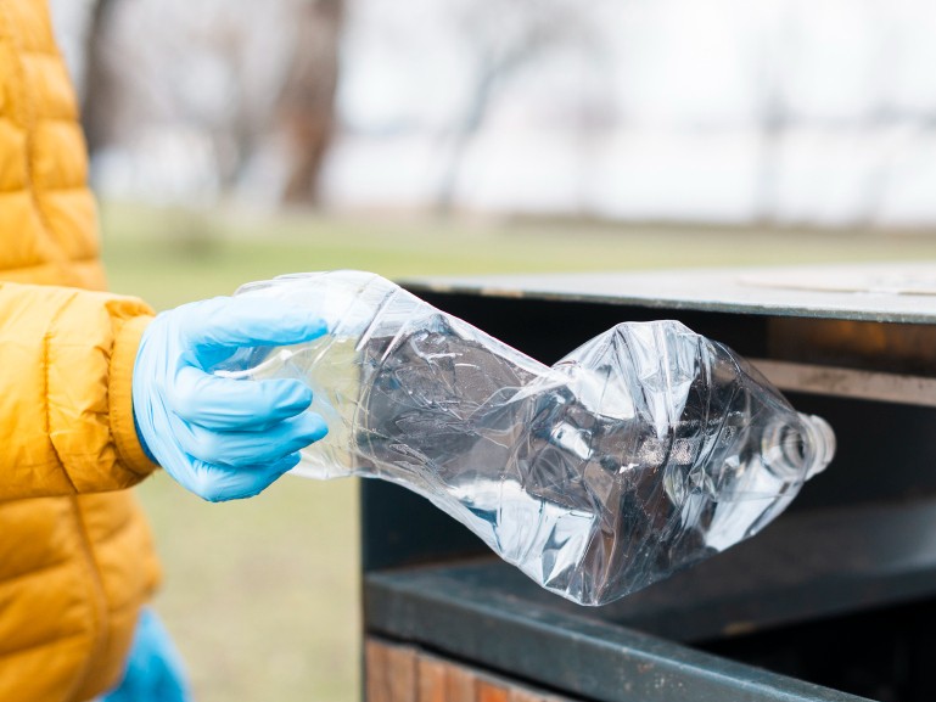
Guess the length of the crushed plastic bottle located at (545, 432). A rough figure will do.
Best guess, 29 cm.

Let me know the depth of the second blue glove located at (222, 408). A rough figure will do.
Roughly 93 cm.

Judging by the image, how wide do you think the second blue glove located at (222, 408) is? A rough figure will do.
Something like 9 cm.

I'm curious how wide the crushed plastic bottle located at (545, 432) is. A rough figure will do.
It's about 13 cm across.

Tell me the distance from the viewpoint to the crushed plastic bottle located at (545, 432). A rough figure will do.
101 cm or so.

